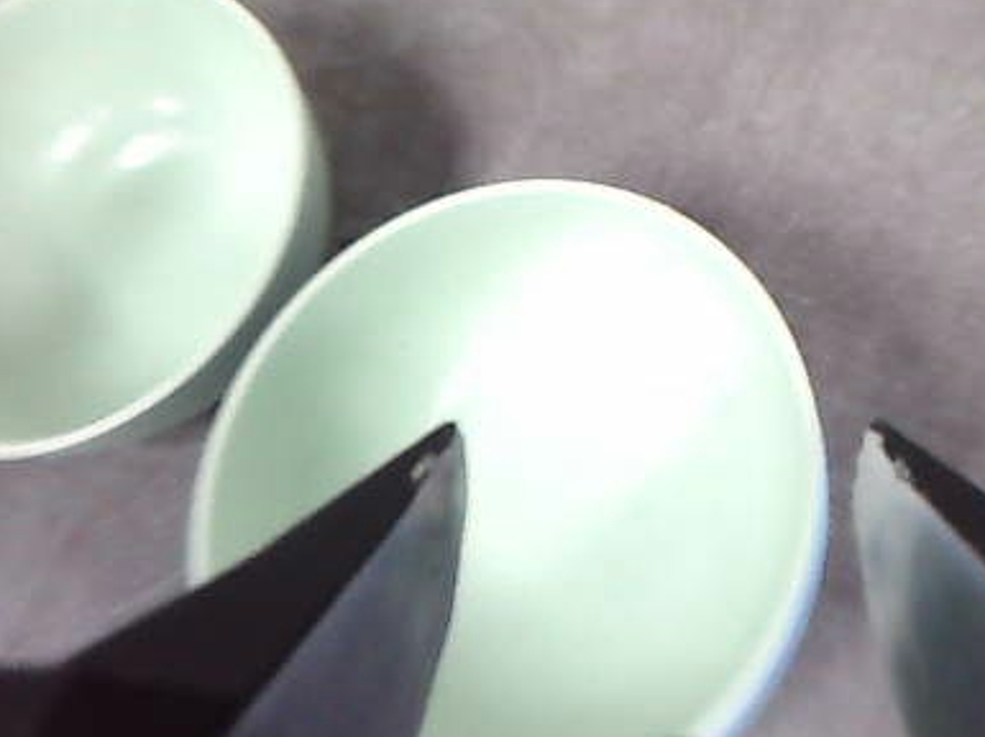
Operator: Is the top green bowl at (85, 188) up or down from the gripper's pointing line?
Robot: Down
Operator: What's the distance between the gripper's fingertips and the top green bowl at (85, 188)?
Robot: Approximately 10.9 in
